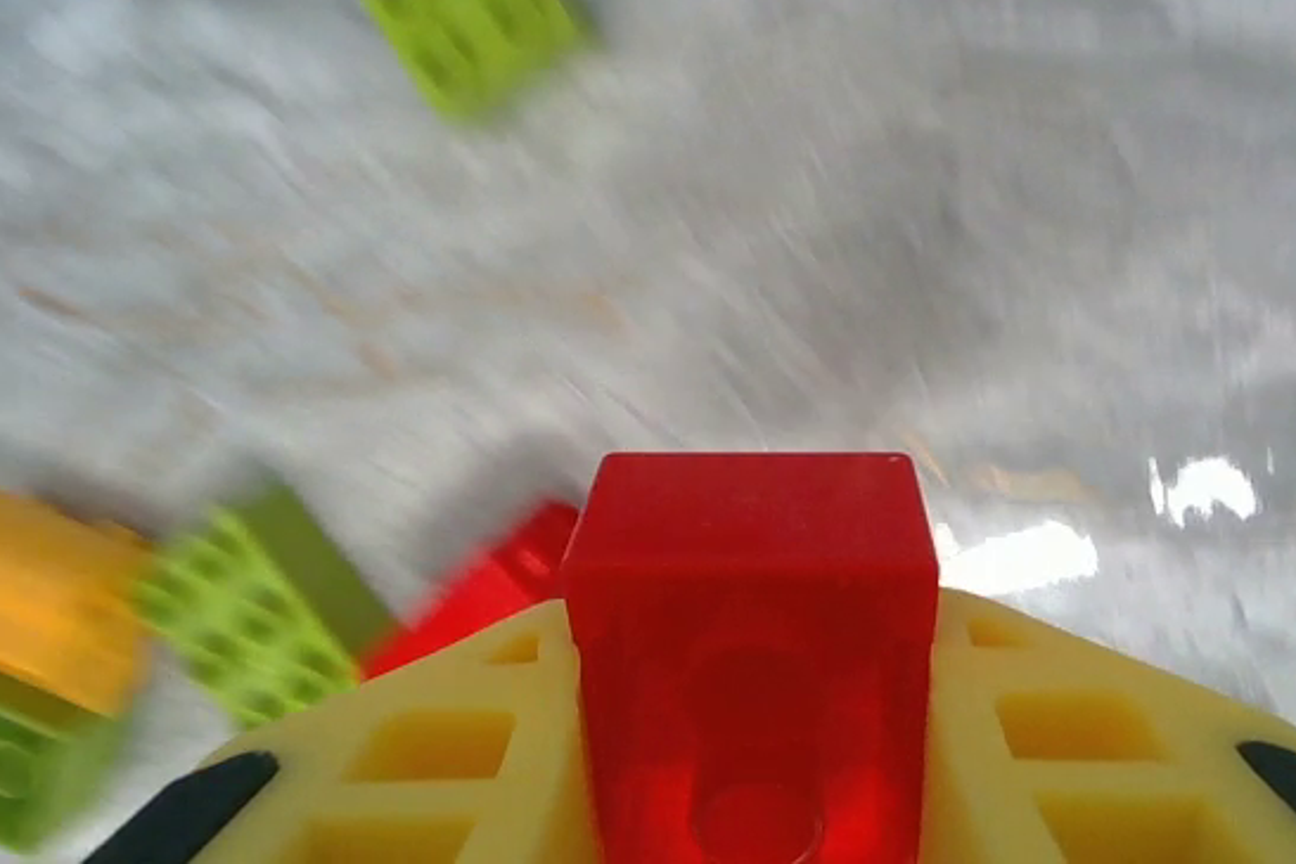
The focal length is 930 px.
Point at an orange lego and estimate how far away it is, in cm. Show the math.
Location: (62, 628)
Opposite edges: (65, 514), (65, 699)
Size in the image = 699 - 514 = 185 px
True size: about 3.8 cm
Depth = focal length * true size / size in the image = 930 * 3.8 / 185 = 19.1 cm
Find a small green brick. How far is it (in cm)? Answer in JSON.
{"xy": [472, 13], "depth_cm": 16.6}
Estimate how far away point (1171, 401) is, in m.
0.175
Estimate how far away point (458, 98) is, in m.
0.170
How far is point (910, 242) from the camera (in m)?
0.179
